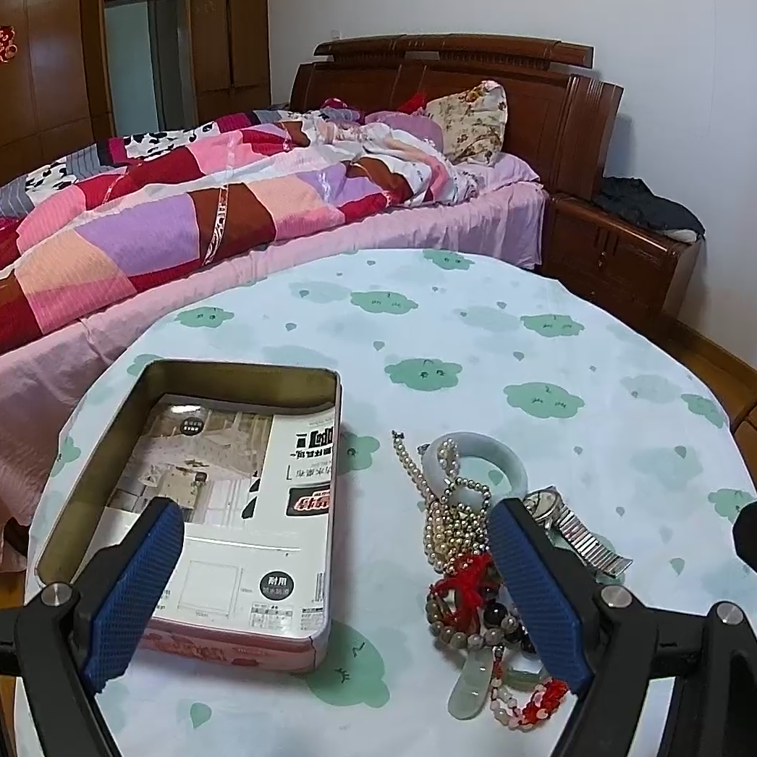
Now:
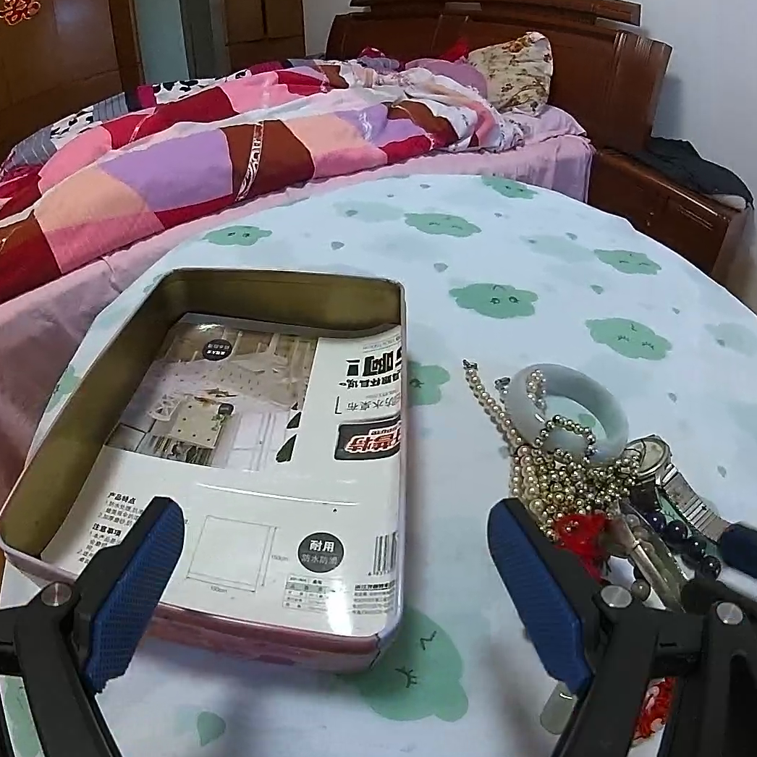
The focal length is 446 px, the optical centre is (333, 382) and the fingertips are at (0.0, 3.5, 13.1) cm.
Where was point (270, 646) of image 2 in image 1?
[242, 650]
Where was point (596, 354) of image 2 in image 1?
[510, 417]
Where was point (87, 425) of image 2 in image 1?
[91, 489]
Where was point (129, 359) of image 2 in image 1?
[122, 435]
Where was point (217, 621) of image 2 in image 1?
[203, 631]
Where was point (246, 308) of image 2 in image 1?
[214, 390]
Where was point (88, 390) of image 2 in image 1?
[94, 462]
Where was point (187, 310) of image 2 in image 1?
[166, 391]
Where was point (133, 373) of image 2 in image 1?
[125, 446]
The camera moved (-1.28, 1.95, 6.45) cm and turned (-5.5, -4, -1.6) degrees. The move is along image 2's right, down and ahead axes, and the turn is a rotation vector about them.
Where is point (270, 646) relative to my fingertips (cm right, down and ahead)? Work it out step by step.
Same point in image 1: (242, 650)
Lens distortion: too large to triangulate
Depth ≈ 12.2 cm
Right of the camera ≈ -2.0 cm
Down from the camera ≈ 8.3 cm
From the fingertips = (right, down, depth) − fingertips = (-2.0, 8.3, 12.2) − (0.0, 3.5, 13.1) = (-2.0, 4.8, -0.9) cm
Would closing now pinch that exact spot? no
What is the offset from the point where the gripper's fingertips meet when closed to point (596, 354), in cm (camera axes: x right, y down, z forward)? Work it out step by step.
Same point in image 1: (510, 417)
Lens distortion: too large to triangulate
Depth ≈ 26.1 cm
Right of the camera ≈ 17.6 cm
Down from the camera ≈ -1.9 cm
From the fingertips = (right, down, depth) − fingertips = (17.6, -1.9, 26.1) − (0.0, 3.5, 13.1) = (17.6, -5.4, 13.0) cm
Would closing now pinch that exact spot? no
